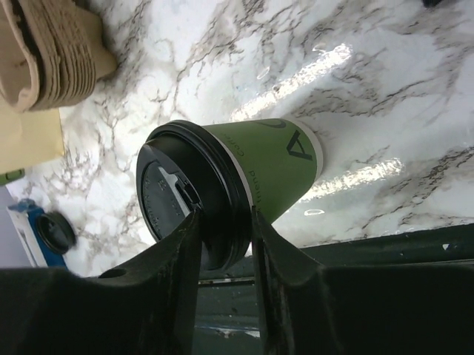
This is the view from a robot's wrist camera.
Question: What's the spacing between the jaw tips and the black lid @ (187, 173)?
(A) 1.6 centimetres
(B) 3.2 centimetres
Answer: (B)

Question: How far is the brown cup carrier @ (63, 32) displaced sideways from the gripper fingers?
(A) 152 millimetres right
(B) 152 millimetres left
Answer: (B)

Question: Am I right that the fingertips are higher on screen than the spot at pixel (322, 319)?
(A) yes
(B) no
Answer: (A)

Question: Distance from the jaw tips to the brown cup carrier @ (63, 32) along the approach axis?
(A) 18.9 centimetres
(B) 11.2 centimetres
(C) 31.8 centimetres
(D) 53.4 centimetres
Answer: (A)

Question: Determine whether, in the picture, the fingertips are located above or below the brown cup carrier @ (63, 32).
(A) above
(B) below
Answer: (B)

